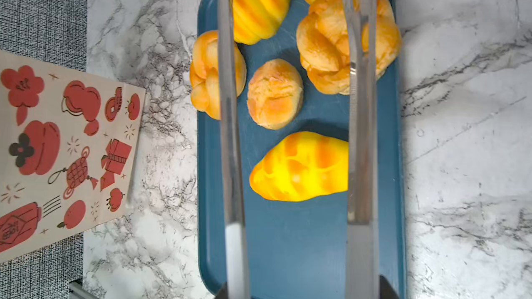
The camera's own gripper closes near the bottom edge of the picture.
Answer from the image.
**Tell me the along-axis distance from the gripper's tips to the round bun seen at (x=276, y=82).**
About 20.6 cm

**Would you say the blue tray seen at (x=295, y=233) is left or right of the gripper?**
Left

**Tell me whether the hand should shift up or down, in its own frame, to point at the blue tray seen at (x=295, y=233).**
Down

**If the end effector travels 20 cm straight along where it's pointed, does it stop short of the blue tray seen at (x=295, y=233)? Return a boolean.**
False

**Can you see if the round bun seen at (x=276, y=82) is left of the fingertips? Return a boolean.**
True

